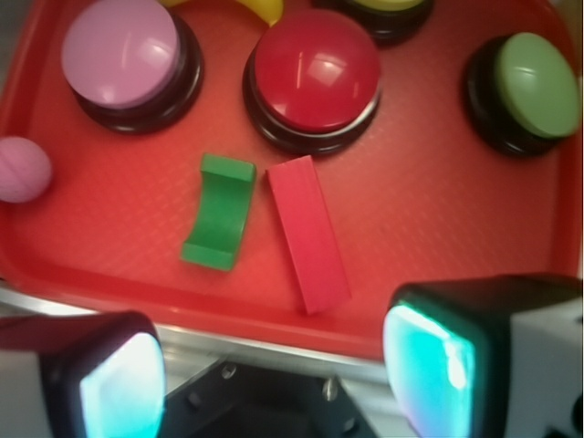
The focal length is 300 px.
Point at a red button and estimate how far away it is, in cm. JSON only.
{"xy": [317, 67], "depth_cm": 16.1}
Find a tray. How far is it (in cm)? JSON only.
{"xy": [426, 204], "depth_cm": 19.7}
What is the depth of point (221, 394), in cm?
17.1
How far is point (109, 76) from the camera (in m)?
0.161
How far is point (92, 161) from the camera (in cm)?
19.1
